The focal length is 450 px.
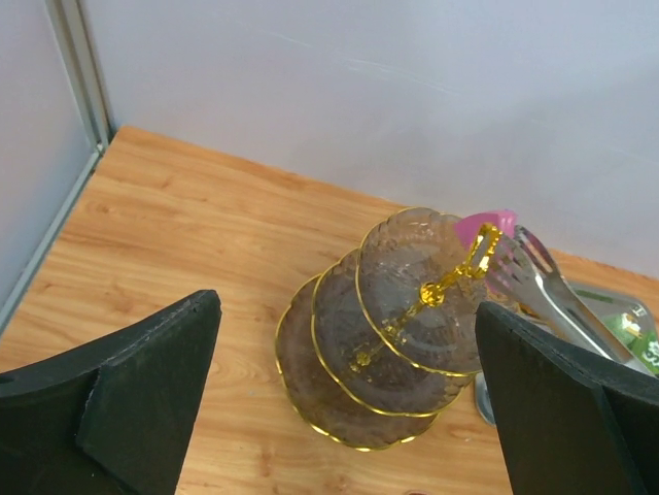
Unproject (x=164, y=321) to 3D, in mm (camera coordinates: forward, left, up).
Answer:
(114, 42, -19)

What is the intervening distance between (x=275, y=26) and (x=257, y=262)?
30.1 centimetres

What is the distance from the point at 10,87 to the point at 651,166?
30.94 inches

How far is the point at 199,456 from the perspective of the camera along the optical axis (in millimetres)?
498

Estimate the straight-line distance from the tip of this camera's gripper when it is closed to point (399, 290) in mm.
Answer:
251

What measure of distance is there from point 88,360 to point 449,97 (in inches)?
21.39

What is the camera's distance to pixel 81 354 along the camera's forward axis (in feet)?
0.302

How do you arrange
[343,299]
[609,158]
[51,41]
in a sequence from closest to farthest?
[343,299], [51,41], [609,158]

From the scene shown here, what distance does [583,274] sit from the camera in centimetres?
76.5

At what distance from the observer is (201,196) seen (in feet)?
2.164

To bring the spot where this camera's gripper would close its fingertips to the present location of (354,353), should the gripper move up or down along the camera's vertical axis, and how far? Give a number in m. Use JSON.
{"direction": "down", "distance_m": 0.085}

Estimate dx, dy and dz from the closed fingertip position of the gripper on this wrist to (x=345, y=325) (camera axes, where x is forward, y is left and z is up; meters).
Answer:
(0.310, -0.011, -0.060)

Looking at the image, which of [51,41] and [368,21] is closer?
[368,21]

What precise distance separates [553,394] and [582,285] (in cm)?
76.5

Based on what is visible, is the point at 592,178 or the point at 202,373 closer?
the point at 202,373

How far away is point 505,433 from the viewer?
0.382 feet

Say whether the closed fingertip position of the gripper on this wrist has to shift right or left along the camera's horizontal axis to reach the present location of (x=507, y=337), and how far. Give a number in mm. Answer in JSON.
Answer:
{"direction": "right", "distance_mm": 42}

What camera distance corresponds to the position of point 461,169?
0.651 meters

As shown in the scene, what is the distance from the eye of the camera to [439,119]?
1.905 ft

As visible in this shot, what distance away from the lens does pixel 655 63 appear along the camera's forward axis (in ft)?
1.531

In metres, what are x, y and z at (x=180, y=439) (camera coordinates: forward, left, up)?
(0.119, 0.040, -0.051)

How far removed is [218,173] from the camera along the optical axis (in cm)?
68.6

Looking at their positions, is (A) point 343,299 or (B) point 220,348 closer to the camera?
(A) point 343,299

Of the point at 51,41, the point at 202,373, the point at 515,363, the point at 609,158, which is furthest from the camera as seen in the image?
the point at 609,158

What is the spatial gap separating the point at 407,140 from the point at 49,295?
1.631ft

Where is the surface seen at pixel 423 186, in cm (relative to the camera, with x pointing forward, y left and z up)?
(69.7, -14.9, 9.6)

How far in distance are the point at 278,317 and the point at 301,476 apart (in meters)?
0.196
